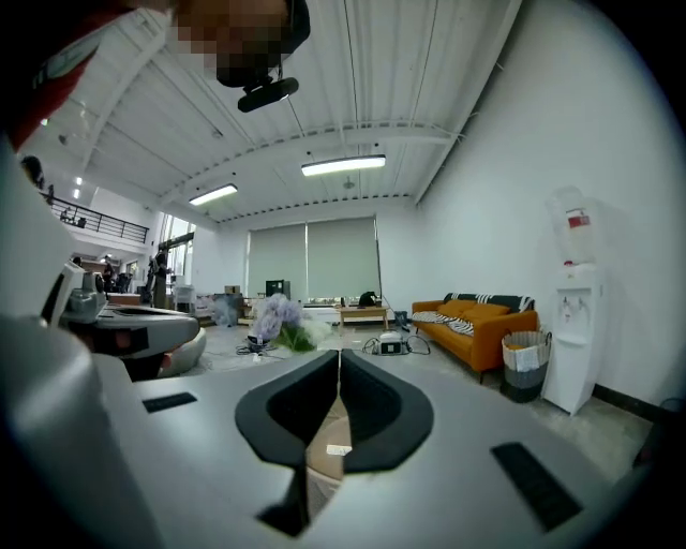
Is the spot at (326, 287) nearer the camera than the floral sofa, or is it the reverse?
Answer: not found
At which pixel can you see the orange sofa, and how far away, in feet?
Answer: (482, 323), 3.0ft
Please compare the spot at (432, 255) and the spot at (228, 292) and say which is nearer to the camera.
Answer: spot at (432, 255)
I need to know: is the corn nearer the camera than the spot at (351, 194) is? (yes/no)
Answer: not in this picture
